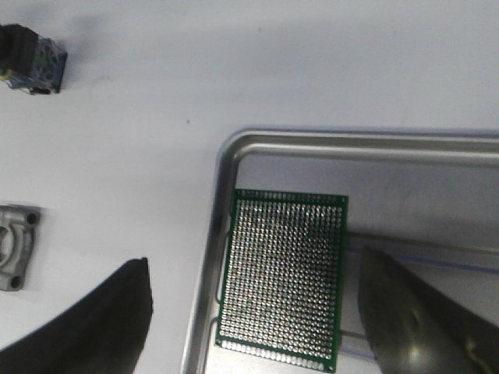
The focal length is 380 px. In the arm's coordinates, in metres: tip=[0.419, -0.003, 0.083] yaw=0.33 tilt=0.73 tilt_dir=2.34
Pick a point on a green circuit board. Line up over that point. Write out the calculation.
Green circuit board: at (283, 273)
Where the gripper would land: (306, 284)
Offset right in the image ≈ -0.010 m
Offset up in the image ≈ 0.005 m
Image right, in the arm's axes = (cos(yaw), sin(yaw)) = (cos(0.33), sin(0.33)) = (0.946, 0.324)
Image up, in the arm's axes = (-sin(yaw), cos(yaw)) = (-0.324, 0.946)
Move = offset right × image right + offset up × image up = -0.010 × (0.946, 0.324) + 0.005 × (-0.324, 0.946) = (-0.011, 0.001) m
Goal = tip + move = (0.419, -0.003) + (-0.011, 0.001) = (0.408, -0.002) m
Distance to move = √((-0.011)² + 0.001²) = 0.011 m
Lined up already (within 0.02 m)? 0.011 < 0.02, so yes
